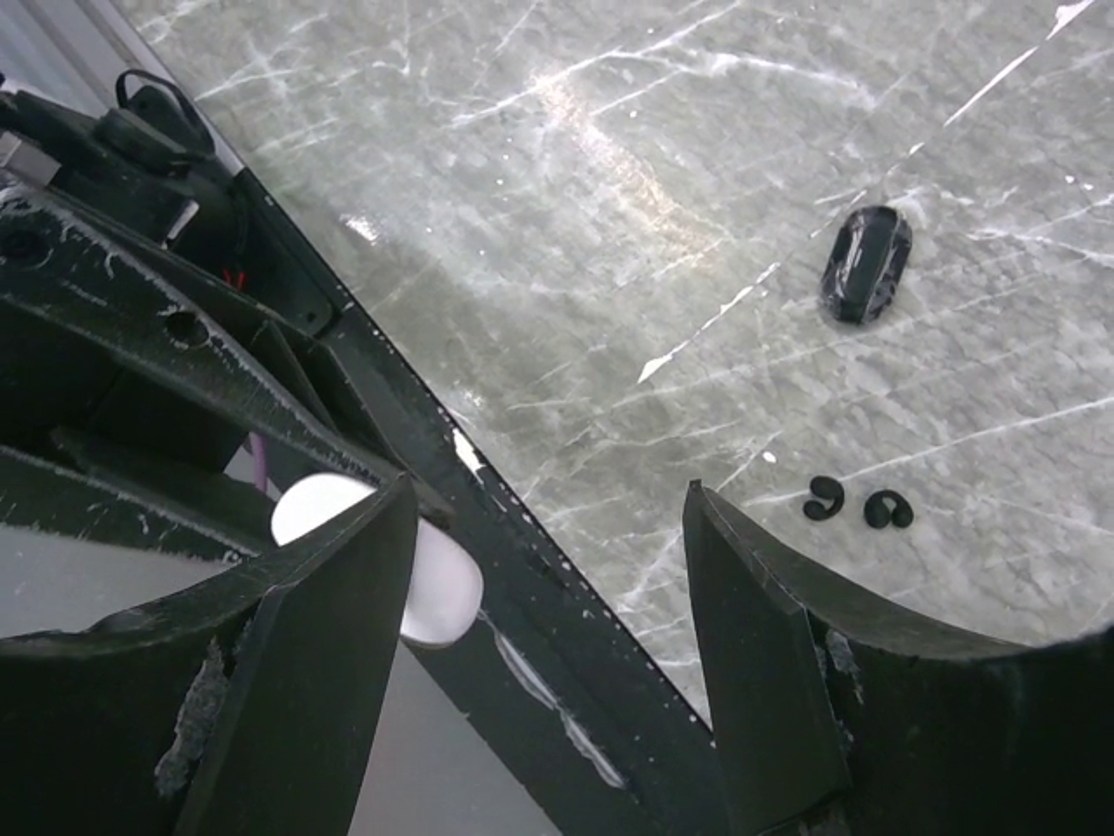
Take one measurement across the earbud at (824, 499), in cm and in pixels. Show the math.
Actual size ≈ 2.5 cm
Opposite edges: (819, 520), (831, 478)
Size in the image = √((831 - 819)² + (520 - 478)²) = 44 px
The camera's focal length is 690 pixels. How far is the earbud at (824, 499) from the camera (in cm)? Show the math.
Distance = focal length × actual size / size in the image = 690 × 2.5 / 44 = 39.2 cm
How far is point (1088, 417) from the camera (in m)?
0.384
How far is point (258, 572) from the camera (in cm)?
9.5
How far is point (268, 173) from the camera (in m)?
0.442
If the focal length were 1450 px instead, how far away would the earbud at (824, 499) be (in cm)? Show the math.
Distance = focal length × actual size / size in the image = 1450 × 2.5 / 44 = 82.4 cm
